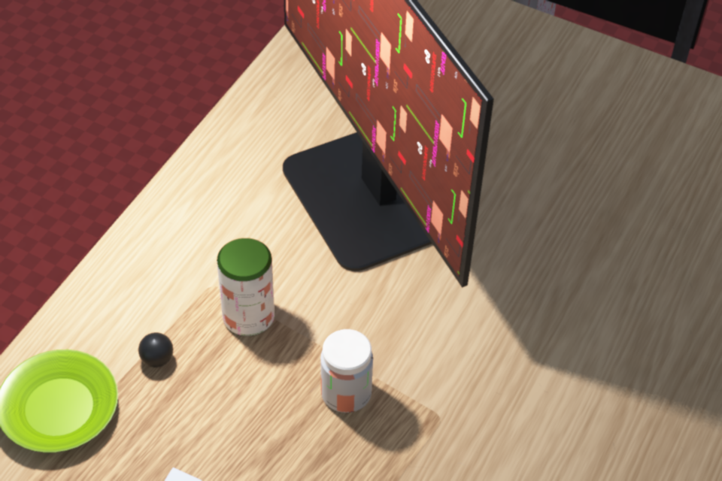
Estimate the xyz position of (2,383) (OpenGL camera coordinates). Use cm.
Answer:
(-42.8, -17.1, -159.6)

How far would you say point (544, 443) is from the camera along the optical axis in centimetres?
158.5

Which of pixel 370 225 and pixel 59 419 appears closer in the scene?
pixel 59 419

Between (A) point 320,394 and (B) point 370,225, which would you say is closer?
(A) point 320,394

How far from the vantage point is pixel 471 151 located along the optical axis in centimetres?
142.7

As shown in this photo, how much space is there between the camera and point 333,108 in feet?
6.315

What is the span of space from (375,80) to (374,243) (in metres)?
0.241

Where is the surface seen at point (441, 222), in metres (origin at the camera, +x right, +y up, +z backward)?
(0.096, 0.021, -1.580)

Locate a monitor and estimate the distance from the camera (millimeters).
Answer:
[400, 130], 1600 millimeters

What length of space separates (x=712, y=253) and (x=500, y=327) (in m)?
0.315

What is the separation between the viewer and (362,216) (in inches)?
70.29

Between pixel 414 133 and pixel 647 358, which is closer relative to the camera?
pixel 414 133

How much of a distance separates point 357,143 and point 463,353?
14.52 inches

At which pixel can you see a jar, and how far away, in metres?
(347,370), 1.532 metres

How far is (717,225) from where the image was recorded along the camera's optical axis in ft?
5.913

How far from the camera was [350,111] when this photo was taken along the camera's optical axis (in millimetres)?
1742

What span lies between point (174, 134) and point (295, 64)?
1062mm

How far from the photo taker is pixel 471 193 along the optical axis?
1.470 m

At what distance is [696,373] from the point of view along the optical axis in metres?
1.652
